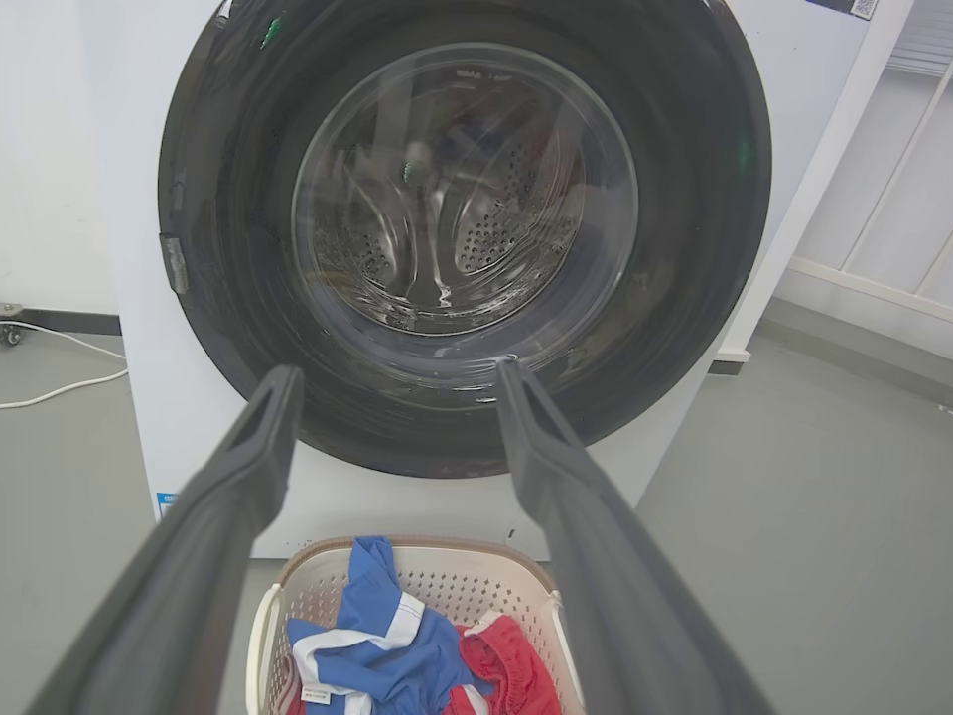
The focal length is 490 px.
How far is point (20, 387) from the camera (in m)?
0.91
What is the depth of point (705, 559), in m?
0.77
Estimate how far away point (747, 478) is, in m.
0.96
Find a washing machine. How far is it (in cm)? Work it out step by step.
Position in the image: (436, 187)
Endpoints: (114, 279), (747, 279)
Apparent size = 747 - 114 = 633 px
True size ≈ 55.5 cm
Depth = focal length · true size / apparent size = 490 · 55.5 / 633 = 43.0 cm
